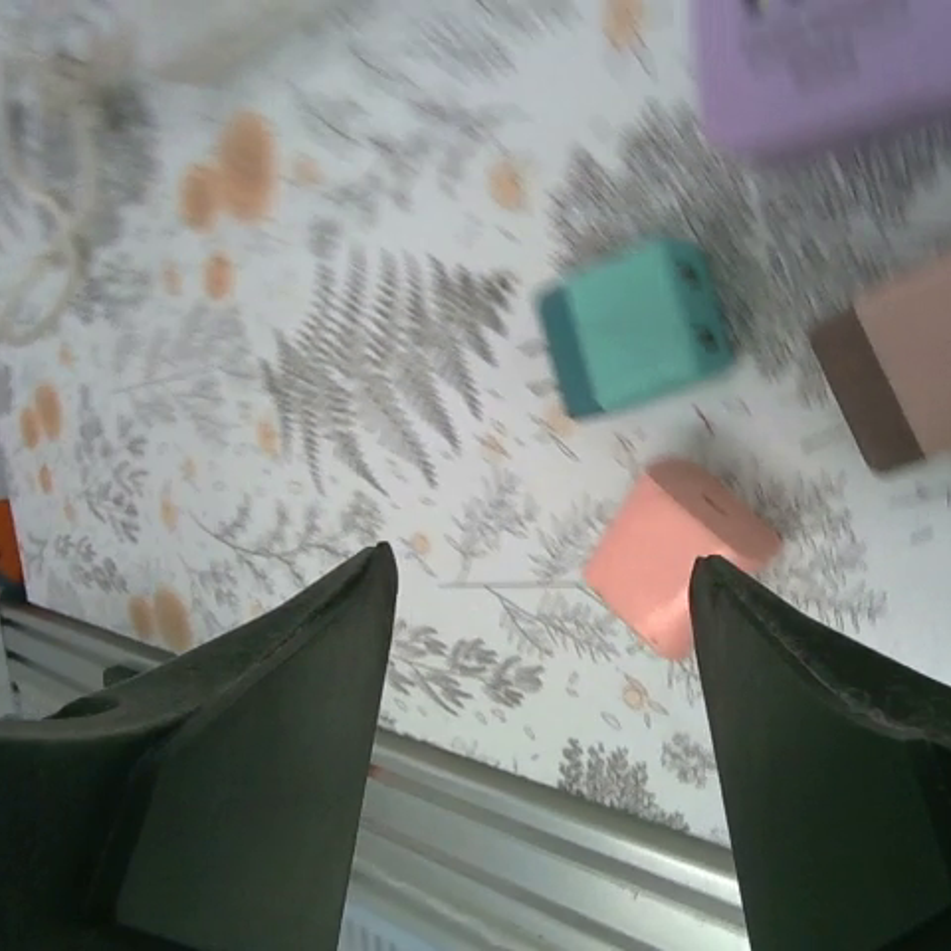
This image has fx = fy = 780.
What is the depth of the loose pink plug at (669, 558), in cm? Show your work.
Real span ≈ 4.9 cm
Endpoints: (618, 616), (730, 490)
Span in the image = √((730 - 618)² + (616 - 490)²) = 169 px
Depth = focal length · real span / span in the image = 780 · 4.9 / 169 = 22.6 cm
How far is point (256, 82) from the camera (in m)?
0.33
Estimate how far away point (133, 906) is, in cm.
6.3
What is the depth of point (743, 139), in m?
0.18
